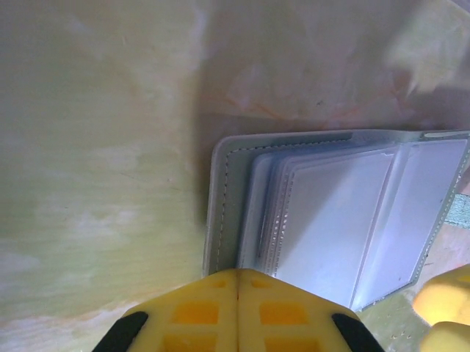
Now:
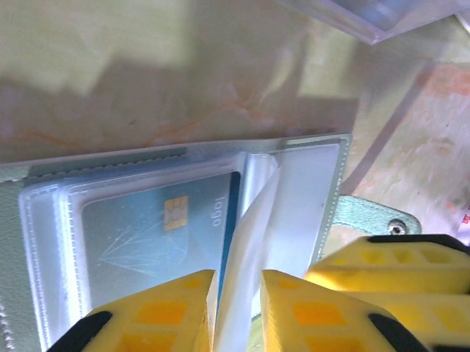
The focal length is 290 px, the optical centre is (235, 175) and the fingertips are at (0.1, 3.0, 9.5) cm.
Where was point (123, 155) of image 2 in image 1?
[313, 135]
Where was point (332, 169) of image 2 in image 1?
[456, 165]
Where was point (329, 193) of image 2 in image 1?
[448, 190]
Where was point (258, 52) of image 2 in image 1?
[416, 44]
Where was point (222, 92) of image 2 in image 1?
[383, 81]
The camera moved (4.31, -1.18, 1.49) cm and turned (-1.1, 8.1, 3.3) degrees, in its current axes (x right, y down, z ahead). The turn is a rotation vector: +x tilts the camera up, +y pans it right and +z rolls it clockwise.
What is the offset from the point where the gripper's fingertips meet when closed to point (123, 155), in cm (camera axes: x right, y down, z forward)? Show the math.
Same point in image 1: (313, 135)
Lens distortion: small
Corrected for the turn = (313, 135) rotated by (1.1, -8.1, -3.3) degrees = (268, 127)
Parallax in x = 268 − 123 = 145 px
Pixels from centre = 268 − 235 = 33 px
Depth = (focal length × move right − pixels from centre × move ahead) ÷ parallax = (290 × 4.31 − 33 × 1.49) ÷ 145 = (1249.9 − 49.17) ÷ 145 = 1200.73 ÷ 145 = 8.3 cm
Right of the camera = (x − centre x) × depth ÷ focal length = (123 − 235) × 8.3 ÷ 290 = -3.2 cm
Down from the camera = (y − centre y) × depth ÷ focal length = (155 − 175) × 8.3 ÷ 290 = -0.6 cm
From the fingertips = (right, down, depth) − fingertips = (-3.2, -0.6, 8.3) − (0.1, 3.0, 9.5) = (-3.3, -3.6, -1.2) cm
Would the fingertips close on that exact spot? no
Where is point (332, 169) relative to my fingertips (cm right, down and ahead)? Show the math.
Same point in image 1: (456, 165)
Lens distortion: small
Corrected for the turn = (456, 165) rotated by (1.1, -8.1, -3.3) degrees = (396, 150)
Parallax in x = 396 − 332 = 64 px
Pixels from centre = 396 − 235 = 161 px
Depth = (focal length × move right − pixels from centre × move ahead) ÷ parallax = (290 × 4.31 − 161 × 1.49) ÷ 64 = (1249.9 − 239.89) ÷ 64 = 1010.01 ÷ 64 = 15.8 cm
Right of the camera = (x − centre x) × depth ÷ focal length = (332 − 235) × 15.8 ÷ 290 = 5.3 cm
Down from the camera = (y − centre y) × depth ÷ focal length = (169 − 175) × 15.8 ÷ 290 = -0.3 cm
From the fingertips = (right, down, depth) − fingertips = (5.3, -0.3, 15.8) − (0.1, 3.0, 9.5) = (5.2, -3.3, 6.3) cm
Would the fingertips close on that exact spot? no
